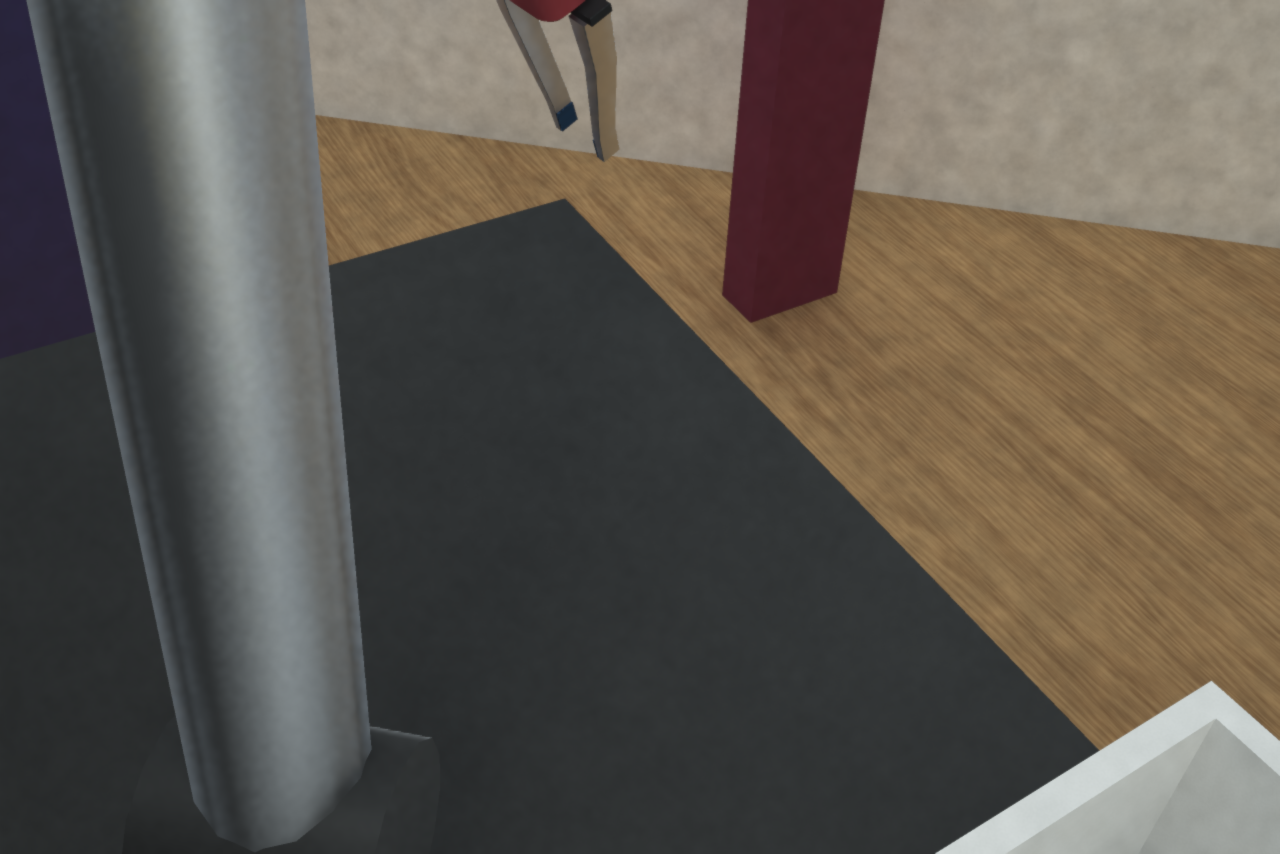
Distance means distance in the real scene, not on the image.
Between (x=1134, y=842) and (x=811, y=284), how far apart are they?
75.91 inches

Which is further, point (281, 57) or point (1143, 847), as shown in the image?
point (1143, 847)

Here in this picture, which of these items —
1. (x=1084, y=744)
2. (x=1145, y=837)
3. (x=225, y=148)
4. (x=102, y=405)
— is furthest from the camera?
(x=102, y=405)

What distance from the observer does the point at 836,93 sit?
2099 mm

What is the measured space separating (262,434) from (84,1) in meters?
0.113

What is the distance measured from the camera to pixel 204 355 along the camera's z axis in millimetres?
313

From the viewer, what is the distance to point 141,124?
0.279 metres

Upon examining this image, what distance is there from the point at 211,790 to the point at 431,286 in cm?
62.1

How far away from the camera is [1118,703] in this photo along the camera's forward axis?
68.56 inches

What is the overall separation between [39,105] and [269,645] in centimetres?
169.8

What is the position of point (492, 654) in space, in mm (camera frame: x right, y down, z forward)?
(-84, 130, 725)

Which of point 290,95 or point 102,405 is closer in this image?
point 290,95

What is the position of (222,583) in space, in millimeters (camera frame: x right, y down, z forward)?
(-116, 44, 353)

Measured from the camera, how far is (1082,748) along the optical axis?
2.261ft

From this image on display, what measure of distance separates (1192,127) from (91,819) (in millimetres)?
2387

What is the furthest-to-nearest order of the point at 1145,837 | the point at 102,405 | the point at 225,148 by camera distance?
the point at 102,405 → the point at 1145,837 → the point at 225,148

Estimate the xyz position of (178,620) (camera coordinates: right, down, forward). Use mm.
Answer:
(-133, 56, 365)

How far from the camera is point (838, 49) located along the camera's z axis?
2041 millimetres

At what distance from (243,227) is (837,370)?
78.95 inches

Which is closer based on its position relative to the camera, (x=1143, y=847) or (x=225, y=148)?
(x=225, y=148)

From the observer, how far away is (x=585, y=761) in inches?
26.56

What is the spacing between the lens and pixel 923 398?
7.230ft

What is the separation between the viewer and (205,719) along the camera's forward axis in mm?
386
